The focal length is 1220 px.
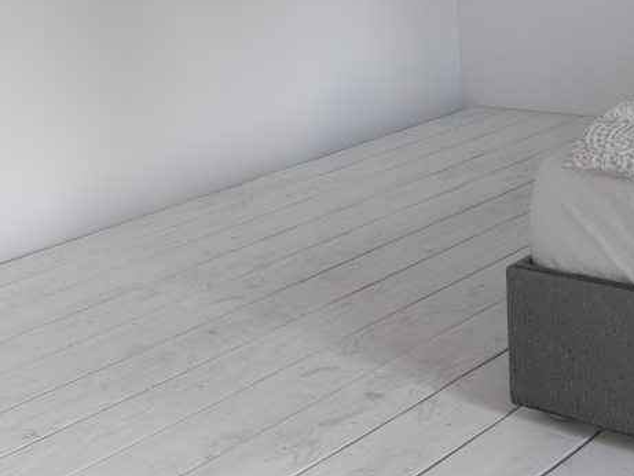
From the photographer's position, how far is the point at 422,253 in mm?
3448

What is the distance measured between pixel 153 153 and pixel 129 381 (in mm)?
1486

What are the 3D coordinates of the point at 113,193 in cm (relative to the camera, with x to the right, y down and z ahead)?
(-67, -15, 395)

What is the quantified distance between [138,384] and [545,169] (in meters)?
1.01

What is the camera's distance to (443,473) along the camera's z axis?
2255 mm

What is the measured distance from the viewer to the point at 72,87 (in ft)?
12.3

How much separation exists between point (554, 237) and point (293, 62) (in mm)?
2393

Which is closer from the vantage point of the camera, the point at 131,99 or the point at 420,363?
the point at 420,363

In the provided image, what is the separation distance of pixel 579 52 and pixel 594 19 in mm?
153

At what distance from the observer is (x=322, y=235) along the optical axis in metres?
3.66

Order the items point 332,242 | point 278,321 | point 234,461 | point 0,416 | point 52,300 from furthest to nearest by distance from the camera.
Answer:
1. point 332,242
2. point 52,300
3. point 278,321
4. point 0,416
5. point 234,461

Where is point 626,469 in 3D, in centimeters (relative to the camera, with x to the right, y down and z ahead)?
(54, 41, 224)

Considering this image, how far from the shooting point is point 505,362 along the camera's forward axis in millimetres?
2713

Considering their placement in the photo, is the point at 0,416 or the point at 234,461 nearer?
the point at 234,461

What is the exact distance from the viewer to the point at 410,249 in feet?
11.5

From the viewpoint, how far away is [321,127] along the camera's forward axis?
15.4 ft

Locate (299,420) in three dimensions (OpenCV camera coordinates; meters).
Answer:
(-0.04, 0.36, 2.48)

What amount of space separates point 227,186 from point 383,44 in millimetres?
1009

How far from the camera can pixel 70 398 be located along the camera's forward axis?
8.65 ft

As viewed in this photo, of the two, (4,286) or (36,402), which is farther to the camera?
(4,286)

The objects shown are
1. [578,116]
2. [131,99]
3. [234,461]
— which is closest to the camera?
[234,461]

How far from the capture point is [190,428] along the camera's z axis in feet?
8.10

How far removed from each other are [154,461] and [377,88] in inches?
112
